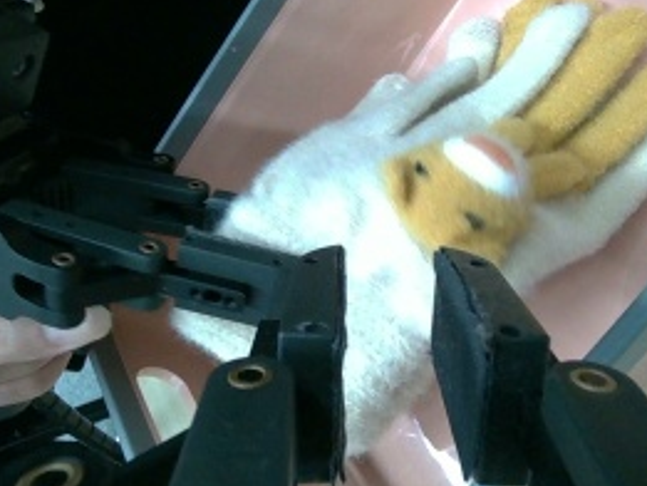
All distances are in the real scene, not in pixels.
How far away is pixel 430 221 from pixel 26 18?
140 millimetres

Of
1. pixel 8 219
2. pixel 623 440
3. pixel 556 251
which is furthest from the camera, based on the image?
pixel 556 251

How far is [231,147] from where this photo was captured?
0.25m

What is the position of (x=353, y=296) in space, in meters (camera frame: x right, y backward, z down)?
(0.009, -0.161, 0.016)

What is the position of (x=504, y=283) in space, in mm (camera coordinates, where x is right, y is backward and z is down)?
(30, -87, 7)

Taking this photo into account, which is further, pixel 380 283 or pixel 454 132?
pixel 454 132

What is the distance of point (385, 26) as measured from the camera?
25.4 cm

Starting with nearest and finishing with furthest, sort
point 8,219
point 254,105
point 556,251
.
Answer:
point 8,219 → point 556,251 → point 254,105

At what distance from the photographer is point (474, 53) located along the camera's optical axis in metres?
0.22

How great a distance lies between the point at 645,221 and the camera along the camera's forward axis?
184 millimetres

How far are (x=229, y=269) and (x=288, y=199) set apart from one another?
0.03 m

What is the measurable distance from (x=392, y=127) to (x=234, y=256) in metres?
0.07

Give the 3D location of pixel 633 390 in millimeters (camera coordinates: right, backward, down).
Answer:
(38, -64, 18)

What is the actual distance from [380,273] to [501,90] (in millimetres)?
87

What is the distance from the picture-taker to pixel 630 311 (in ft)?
0.33

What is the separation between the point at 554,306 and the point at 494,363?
0.456 ft

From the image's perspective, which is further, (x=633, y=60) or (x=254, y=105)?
(x=254, y=105)

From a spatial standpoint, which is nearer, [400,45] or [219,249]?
[219,249]

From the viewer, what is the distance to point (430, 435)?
0.21m

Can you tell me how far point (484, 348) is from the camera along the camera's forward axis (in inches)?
2.87

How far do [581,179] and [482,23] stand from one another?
94 mm

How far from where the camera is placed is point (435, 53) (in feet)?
0.88

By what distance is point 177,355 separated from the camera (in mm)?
253
